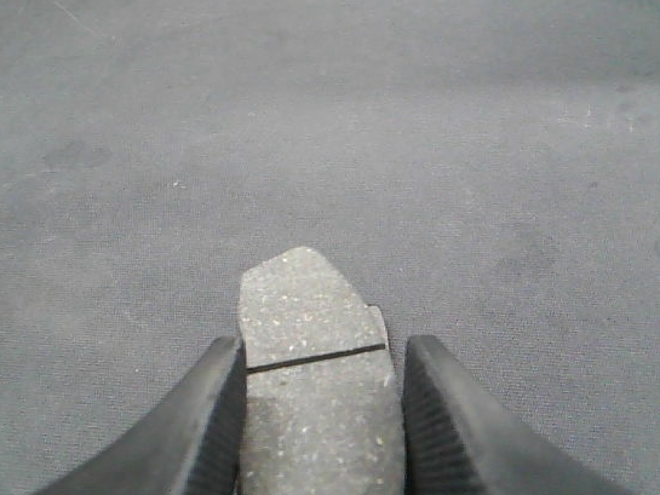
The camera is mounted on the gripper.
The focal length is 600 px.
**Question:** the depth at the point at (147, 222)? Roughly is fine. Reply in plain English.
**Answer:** The point at (147, 222) is at a depth of 53 centimetres.

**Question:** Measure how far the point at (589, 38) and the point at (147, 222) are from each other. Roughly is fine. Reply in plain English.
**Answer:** The 3D distance between the point at (589, 38) and the point at (147, 222) comes to 51 centimetres.

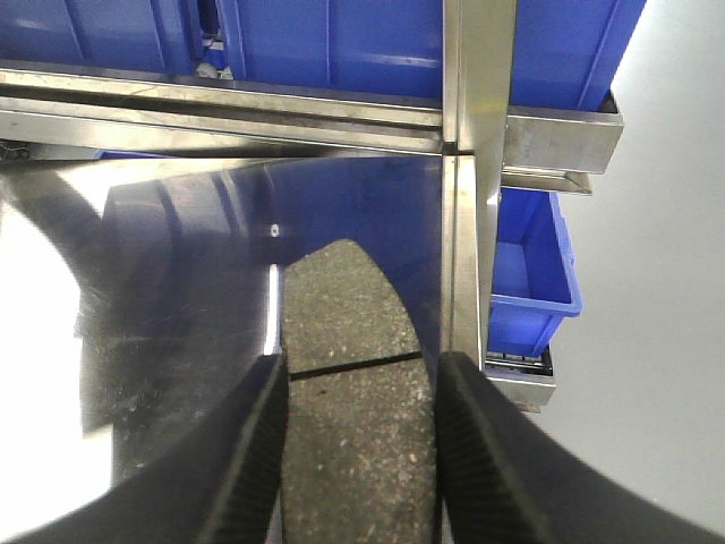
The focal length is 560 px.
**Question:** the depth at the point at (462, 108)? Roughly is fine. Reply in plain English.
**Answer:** The point at (462, 108) is at a depth of 55 centimetres.

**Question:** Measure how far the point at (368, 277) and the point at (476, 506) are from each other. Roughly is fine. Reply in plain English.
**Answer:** The 3D distance between the point at (368, 277) and the point at (476, 506) comes to 8 centimetres.

